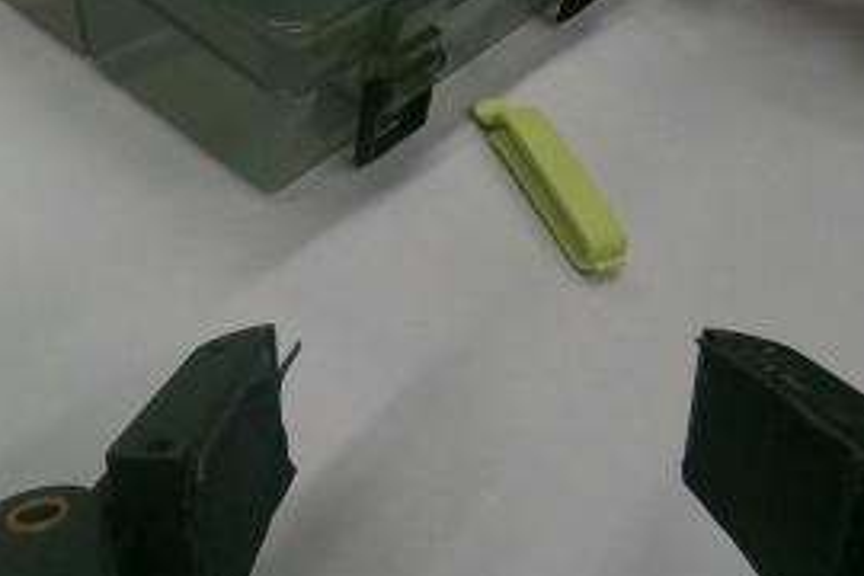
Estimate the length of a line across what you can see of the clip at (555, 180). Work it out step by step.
Physical span ≈ 1.6 cm
Opposite edges: (530, 198), (580, 164)
Span in pixels = √((580 − 530)² + (198 − 164)²) = 60 px
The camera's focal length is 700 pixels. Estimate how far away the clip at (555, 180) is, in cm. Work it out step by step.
Depth = focal length × physical span ÷ span in pixels = 700 × 1.6 ÷ 60 = 18.7 cm
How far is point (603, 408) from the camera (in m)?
0.166
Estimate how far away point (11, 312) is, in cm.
14.0
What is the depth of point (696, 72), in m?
0.259
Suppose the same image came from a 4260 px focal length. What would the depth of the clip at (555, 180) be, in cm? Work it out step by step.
Depth = focal length × physical span ÷ span in pixels = 4260 × 1.6 ÷ 60 = 113.6 cm
